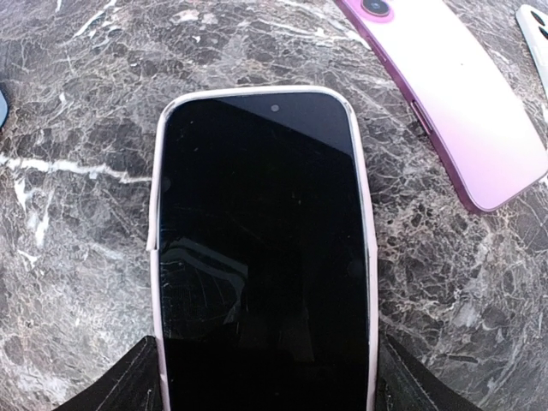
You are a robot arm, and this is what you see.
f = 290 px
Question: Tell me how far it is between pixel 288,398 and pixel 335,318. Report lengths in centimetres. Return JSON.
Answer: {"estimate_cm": 3.2}

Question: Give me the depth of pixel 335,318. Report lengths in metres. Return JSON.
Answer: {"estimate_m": 0.089}

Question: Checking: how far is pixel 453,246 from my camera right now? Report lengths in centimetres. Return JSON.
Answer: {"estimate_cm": 10.3}

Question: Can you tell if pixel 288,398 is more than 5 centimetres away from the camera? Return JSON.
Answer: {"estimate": true}

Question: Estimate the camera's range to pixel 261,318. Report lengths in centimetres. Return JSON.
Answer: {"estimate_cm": 9.0}

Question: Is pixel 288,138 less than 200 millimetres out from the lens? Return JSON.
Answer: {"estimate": true}

